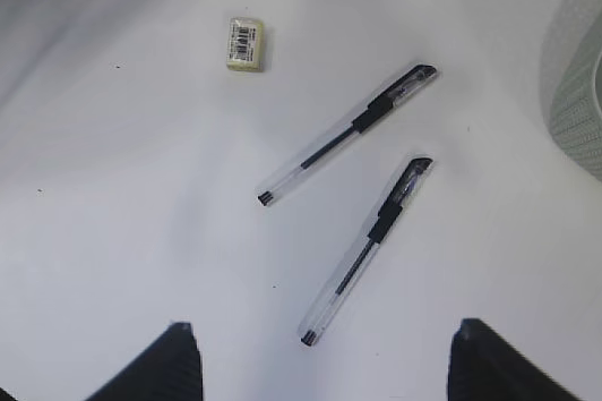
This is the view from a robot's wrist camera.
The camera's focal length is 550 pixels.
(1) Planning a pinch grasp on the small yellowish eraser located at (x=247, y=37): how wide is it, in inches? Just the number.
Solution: 0.9
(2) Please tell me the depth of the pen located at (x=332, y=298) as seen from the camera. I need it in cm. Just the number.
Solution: 37.7
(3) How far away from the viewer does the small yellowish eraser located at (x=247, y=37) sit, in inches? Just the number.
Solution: 14.9
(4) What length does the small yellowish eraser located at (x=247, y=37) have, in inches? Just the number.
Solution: 1.4
